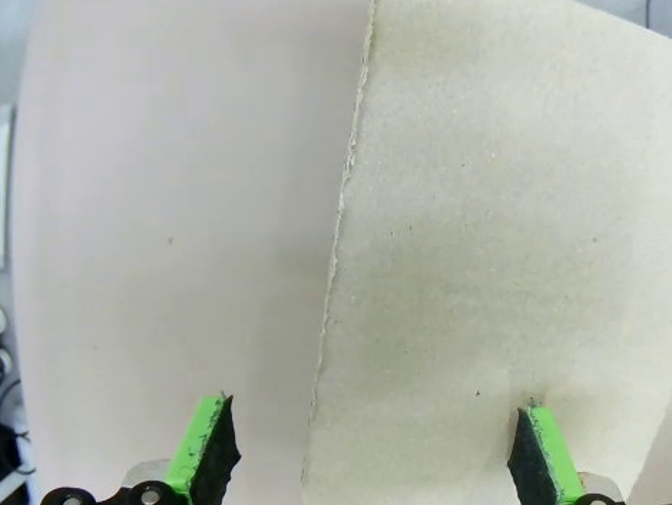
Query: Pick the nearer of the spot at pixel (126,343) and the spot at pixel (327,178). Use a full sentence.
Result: Comparing how far the spot at pixel (126,343) and the spot at pixel (327,178) are from the camera, the nearer is the spot at pixel (327,178).
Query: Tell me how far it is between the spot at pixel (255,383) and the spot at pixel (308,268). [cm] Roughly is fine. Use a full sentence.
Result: Measured in 3D, the distance from the spot at pixel (255,383) to the spot at pixel (308,268) is 8 centimetres.
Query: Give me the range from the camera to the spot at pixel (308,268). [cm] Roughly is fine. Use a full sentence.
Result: Seen from the camera, the spot at pixel (308,268) lies at a depth of 27 centimetres.
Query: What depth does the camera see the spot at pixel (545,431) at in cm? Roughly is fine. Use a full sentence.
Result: The camera is separated from the spot at pixel (545,431) by 12 centimetres.
